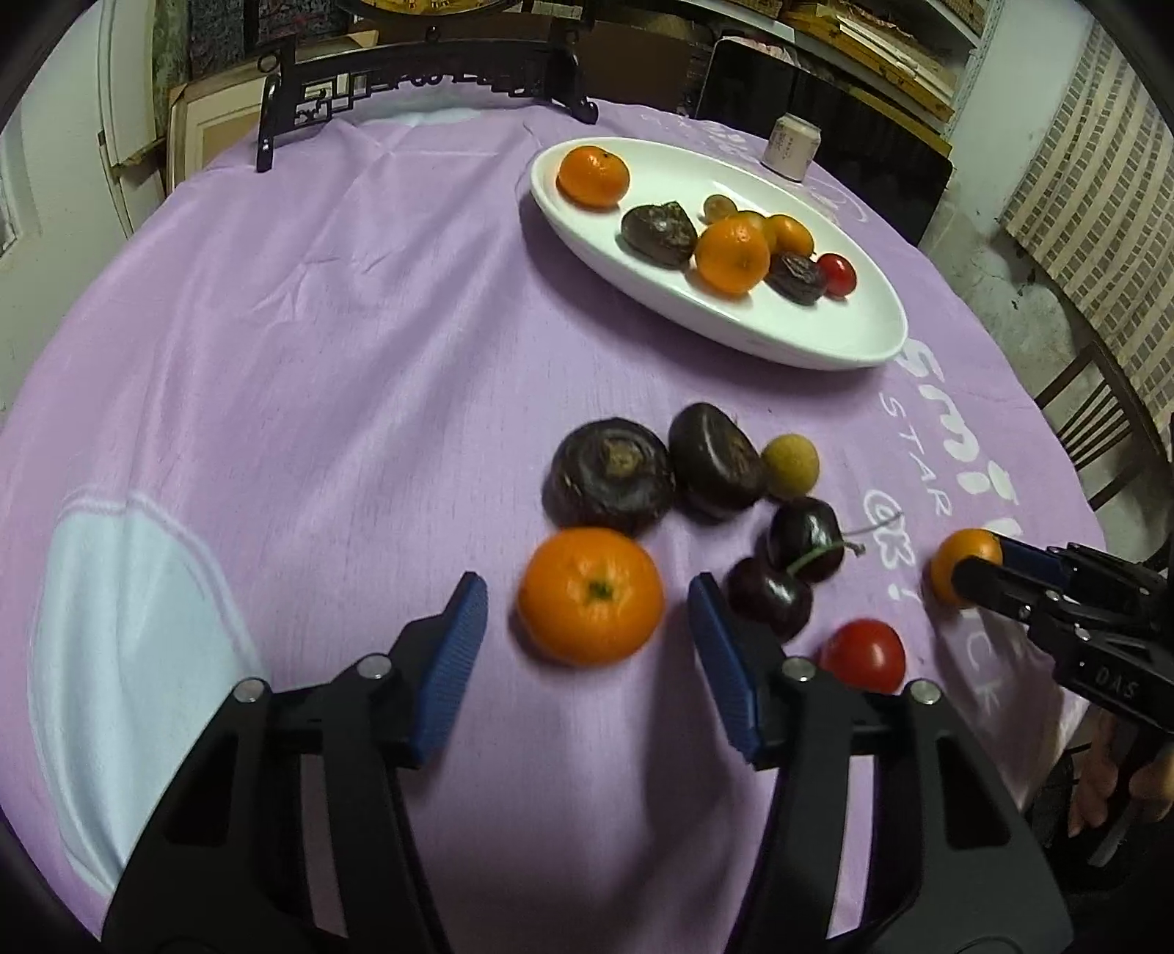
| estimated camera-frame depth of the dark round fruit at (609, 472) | 13.3cm |
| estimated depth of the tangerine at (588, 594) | 10.3cm |
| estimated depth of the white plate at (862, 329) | 24.1cm |
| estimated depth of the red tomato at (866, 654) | 11.0cm |
